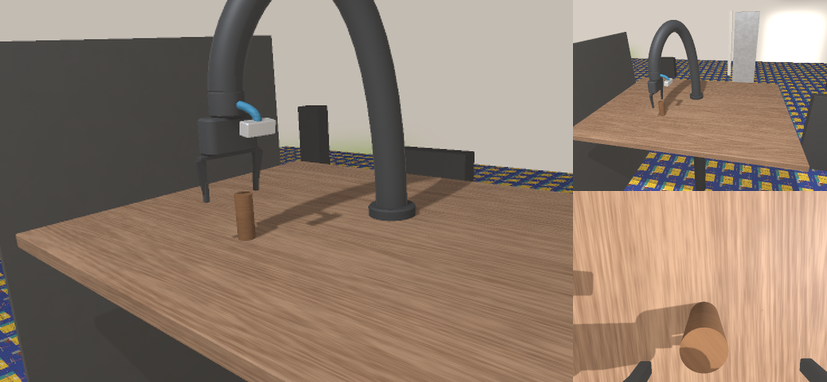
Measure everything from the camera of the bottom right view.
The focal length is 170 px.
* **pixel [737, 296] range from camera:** 19 centimeters.
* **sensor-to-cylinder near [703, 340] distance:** 11 centimeters.
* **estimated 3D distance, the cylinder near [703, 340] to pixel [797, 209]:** 17 centimeters.
